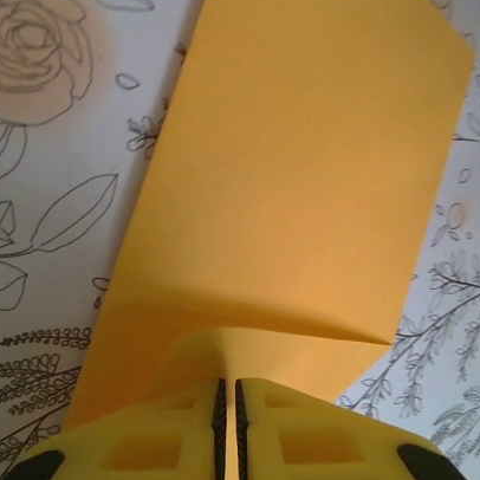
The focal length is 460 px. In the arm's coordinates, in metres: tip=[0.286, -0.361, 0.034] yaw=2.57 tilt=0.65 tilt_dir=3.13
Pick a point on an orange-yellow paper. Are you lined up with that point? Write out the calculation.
Orange-yellow paper: pixel (274, 233)
Spot straight below the gripper: (193, 369)
Error right in the image ≈ 0.022 m
Error up in the image ≈ 0.031 m
Image right, in the arm's axes = (cos(yaw), sin(yaw)) = (cos(2.57), sin(2.57)) = (-0.841, 0.541)
Image up, in the arm's axes = (-sin(yaw), cos(yaw)) = (-0.541, -0.841)
Move = error right × image right + error up × image up = 0.022 × (-0.841, 0.541) + 0.031 × (-0.541, -0.841) = (-0.035, -0.014) m
Target = tip + move = (0.286, -0.361) + (-0.035, -0.014) = (0.251, -0.375) m
Length of the move = √((-0.035)² + (-0.014)²) = 0.038 m
Lined up (within 0.02 m)? 0.038 ≥ 0.02, so no
